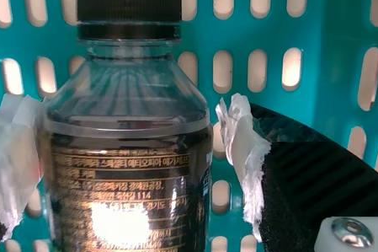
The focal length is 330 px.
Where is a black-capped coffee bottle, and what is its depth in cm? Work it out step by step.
Pixel: (130, 191)
Edge pixels: (48, 152), (211, 152)
Size in the image = 211 - 48 = 163 px
Actual size: about 5.4 cm
Distance = focal length * actual size / size in the image = 330 * 5.4 / 163 = 10.9 cm
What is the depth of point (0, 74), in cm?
16.9
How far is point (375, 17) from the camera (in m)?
0.14
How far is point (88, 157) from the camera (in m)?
0.10
